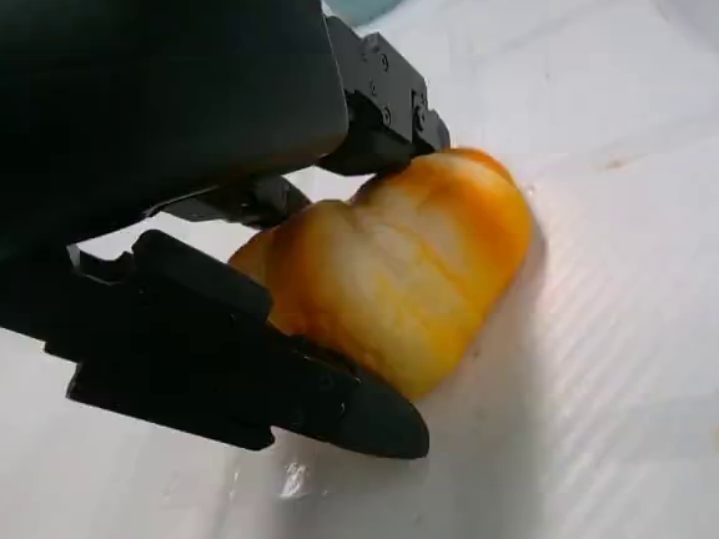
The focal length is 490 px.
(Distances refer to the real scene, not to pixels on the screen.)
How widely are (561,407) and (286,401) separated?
0.066 meters

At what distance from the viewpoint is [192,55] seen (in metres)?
0.065

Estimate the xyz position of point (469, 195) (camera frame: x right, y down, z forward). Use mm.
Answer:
(29, -20, 132)

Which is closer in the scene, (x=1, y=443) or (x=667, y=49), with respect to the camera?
(x=667, y=49)

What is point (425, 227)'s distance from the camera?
128 mm

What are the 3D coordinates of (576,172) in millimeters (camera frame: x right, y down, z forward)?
(71, -32, 160)

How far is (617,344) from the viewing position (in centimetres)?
11.9

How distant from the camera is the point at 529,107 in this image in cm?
19.4

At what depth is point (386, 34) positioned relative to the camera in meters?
0.325

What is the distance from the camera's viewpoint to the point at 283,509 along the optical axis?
0.142 metres

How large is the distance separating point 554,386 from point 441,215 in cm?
5.2

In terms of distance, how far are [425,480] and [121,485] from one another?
13.0 cm

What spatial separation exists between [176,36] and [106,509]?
186 mm

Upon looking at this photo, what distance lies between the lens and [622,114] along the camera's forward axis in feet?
0.542

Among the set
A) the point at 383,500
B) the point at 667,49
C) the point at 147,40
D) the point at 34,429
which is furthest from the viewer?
the point at 34,429

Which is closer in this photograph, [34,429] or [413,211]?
[413,211]

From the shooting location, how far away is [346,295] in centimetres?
11.6
